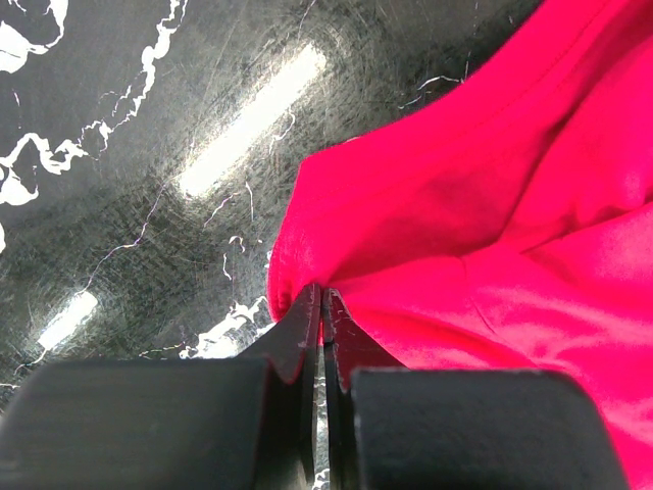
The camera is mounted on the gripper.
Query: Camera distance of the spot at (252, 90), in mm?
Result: 151 mm
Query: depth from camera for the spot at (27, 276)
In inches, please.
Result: 8.0 in
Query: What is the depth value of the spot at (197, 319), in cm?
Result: 19.7 cm
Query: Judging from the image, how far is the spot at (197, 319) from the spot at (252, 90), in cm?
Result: 11.2 cm
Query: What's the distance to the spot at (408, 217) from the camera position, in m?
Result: 0.137 m
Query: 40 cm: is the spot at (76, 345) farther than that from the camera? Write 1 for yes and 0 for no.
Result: 0
